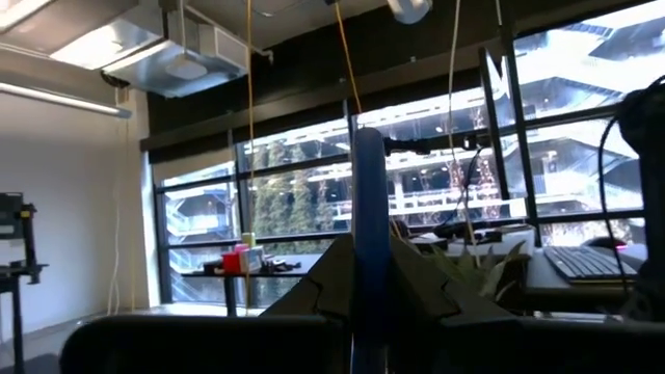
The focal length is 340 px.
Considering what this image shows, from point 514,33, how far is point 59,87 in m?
4.365

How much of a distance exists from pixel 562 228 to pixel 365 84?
214.5 cm

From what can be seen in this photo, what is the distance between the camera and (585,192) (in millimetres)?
2756

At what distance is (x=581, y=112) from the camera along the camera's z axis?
2788mm

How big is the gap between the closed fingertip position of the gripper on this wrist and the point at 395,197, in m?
3.178

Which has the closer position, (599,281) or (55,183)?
(599,281)

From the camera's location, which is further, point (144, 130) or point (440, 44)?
point (144, 130)

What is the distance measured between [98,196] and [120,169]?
16.00 inches

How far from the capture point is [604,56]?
272.7 centimetres

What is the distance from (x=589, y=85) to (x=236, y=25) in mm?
3168

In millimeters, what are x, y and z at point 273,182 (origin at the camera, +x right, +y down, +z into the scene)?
(-683, -89, 3720)

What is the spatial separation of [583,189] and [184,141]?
166.95 inches

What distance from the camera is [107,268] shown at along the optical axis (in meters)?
3.829

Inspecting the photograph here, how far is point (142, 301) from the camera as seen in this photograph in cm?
407.1

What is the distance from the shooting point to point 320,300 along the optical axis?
0.063 meters

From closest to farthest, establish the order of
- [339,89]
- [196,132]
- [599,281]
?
[599,281] < [339,89] < [196,132]

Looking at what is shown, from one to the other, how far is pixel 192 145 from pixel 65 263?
5.954ft

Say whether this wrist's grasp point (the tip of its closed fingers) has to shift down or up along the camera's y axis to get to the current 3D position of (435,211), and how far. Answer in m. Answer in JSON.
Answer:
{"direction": "down", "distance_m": 0.175}

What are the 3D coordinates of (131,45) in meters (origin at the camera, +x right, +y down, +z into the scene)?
(-1.866, -1.327, 3.042)

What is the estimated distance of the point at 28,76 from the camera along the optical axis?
3161 millimetres

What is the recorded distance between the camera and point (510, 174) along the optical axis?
79.2cm

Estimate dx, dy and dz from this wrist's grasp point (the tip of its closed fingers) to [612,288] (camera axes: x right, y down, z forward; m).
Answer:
(0.574, 0.187, 0.592)

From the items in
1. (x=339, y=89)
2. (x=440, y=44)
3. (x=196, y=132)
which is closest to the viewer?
(x=440, y=44)

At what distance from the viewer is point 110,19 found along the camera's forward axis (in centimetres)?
269.5

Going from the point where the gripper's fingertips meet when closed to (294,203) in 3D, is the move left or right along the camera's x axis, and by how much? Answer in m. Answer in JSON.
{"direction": "left", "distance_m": 0.450}

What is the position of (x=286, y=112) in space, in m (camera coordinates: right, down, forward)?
(-0.518, -0.814, 3.526)

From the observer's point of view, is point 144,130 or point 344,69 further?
point 144,130
